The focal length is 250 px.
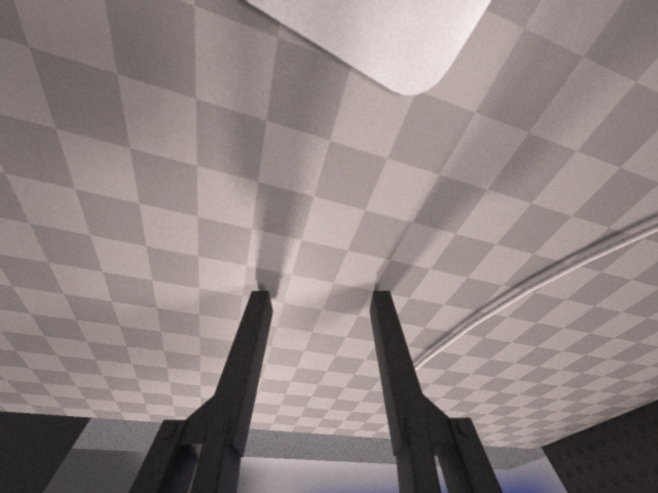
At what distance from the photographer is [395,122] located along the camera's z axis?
85 mm

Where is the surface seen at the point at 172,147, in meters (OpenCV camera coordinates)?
(-0.056, -0.035, 0.087)

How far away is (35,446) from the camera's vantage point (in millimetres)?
943

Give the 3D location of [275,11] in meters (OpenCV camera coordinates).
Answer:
(-0.014, -0.062, 0.065)

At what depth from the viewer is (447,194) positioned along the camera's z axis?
0.332ft

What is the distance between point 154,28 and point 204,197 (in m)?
0.051

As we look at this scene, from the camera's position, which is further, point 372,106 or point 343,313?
point 343,313

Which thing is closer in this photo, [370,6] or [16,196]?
[370,6]

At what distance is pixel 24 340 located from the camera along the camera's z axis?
15.2 centimetres

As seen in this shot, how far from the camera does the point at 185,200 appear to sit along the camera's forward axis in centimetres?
10.0

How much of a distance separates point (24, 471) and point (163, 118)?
1634mm

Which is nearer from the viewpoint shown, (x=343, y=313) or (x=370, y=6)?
(x=370, y=6)

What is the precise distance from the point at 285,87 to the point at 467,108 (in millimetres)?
61

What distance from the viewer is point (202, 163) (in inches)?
3.59

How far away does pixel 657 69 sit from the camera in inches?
3.05

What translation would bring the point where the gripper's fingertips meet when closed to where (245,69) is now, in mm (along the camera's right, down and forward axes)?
(-21, -83, -55)

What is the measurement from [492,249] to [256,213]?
11.3cm

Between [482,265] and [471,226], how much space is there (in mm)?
28

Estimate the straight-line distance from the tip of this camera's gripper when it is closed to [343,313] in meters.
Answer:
0.023

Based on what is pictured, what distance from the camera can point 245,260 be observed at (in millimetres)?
119

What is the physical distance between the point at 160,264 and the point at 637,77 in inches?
7.71

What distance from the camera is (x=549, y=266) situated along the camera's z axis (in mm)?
127

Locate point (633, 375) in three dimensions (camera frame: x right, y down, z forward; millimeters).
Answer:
(253, 107, 203)

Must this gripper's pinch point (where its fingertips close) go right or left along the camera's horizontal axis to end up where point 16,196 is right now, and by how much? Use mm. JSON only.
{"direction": "left", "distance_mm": 119}
